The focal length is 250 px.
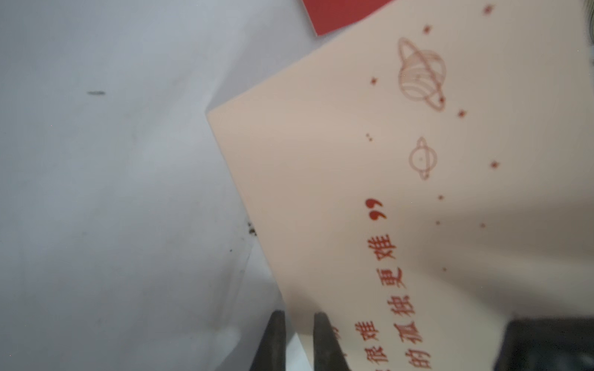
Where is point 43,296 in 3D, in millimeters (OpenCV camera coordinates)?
(-68, 28, 69)

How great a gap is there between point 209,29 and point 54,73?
4.5cm

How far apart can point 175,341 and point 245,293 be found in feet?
0.084

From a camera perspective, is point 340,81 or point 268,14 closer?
point 340,81

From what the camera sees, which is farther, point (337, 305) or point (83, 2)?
point (337, 305)

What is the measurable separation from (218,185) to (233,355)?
0.192ft

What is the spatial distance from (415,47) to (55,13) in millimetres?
96

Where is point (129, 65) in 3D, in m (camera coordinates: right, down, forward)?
(-0.050, -0.034, 0.078)

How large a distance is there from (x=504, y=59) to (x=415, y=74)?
0.019 metres

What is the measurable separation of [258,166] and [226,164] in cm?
1.2

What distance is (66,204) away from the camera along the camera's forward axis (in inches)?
2.80

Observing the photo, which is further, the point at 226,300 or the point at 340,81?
the point at 226,300

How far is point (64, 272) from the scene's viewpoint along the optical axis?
0.233 feet

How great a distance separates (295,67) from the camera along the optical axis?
7.4cm

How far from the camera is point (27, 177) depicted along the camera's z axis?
0.068m

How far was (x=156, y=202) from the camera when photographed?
81 millimetres

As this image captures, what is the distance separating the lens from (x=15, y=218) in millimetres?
67

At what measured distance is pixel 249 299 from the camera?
0.095 meters

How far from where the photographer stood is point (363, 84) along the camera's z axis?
0.069 m

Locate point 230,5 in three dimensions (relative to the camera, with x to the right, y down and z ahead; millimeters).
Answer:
(-24, -60, 91)

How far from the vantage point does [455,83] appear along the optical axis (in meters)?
0.060
